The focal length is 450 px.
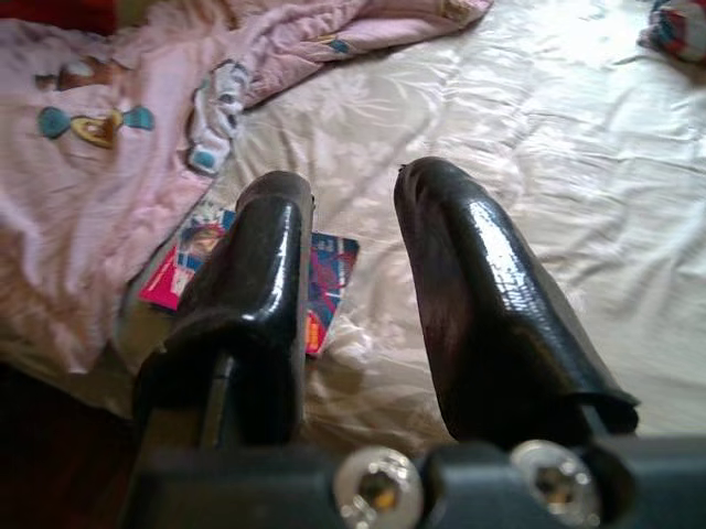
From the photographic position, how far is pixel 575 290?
519mm

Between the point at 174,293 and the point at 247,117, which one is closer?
the point at 174,293

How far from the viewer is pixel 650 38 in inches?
35.88

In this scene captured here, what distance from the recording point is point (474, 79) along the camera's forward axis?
822 mm

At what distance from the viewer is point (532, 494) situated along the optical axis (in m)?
0.054

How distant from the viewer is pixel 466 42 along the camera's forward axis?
3.000 ft

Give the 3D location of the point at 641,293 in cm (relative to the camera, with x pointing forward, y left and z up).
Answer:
(51.8, -34.5, -4.1)

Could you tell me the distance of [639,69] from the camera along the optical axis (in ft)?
2.817

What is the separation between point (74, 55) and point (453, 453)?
992 mm

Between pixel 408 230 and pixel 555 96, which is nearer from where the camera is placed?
pixel 408 230

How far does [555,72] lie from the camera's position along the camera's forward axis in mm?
849

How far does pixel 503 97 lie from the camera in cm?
78.9

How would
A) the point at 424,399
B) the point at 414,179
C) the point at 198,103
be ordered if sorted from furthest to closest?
the point at 198,103
the point at 424,399
the point at 414,179

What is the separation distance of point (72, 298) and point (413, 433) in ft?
1.284

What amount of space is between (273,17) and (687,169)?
0.718 meters

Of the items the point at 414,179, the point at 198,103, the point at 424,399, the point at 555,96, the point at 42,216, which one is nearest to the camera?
the point at 414,179

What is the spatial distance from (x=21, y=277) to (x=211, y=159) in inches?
10.43

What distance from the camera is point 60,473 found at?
2.625ft

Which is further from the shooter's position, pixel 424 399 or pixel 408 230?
pixel 424 399

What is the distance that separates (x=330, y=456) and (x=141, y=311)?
1.601 ft

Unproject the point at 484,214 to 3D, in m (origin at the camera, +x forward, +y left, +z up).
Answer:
(0.071, -0.022, 0.007)

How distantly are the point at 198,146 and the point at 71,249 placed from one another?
21.4 centimetres

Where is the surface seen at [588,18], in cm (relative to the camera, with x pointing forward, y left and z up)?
(100.3, -54.8, 55.2)
